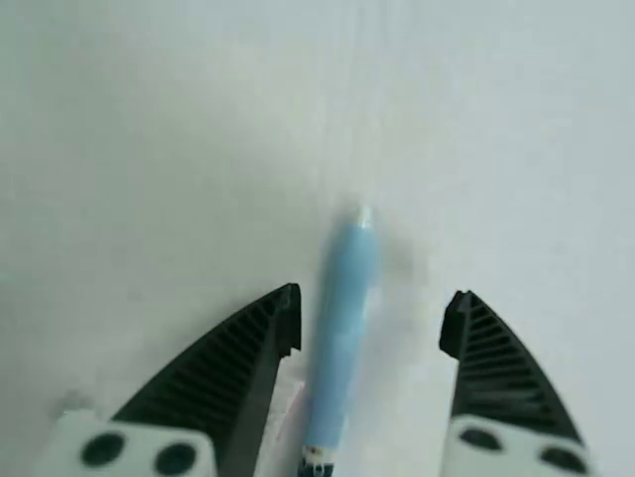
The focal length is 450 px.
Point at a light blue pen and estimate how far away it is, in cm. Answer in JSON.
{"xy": [342, 318], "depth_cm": 15.1}
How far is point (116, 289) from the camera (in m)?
0.15
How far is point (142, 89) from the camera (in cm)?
14.0
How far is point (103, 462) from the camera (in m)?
0.07
